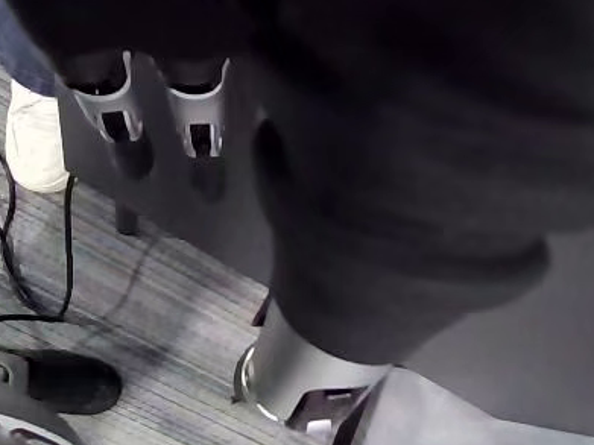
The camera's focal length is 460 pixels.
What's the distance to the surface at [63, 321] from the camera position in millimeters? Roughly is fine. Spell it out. Five hundred fifty-seven millimetres
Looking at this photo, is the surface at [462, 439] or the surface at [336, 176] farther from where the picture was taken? The surface at [462, 439]
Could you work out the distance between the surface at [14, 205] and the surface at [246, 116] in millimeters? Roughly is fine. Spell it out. Four hundred forty-seven millimetres
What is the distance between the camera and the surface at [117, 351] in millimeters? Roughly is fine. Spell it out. Five hundred eighty-one millimetres
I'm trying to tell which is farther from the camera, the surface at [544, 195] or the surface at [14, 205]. The surface at [14, 205]
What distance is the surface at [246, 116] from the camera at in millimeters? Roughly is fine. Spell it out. Two hundred fifty-one millimetres
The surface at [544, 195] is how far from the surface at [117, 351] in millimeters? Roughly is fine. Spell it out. Six hundred eight millimetres
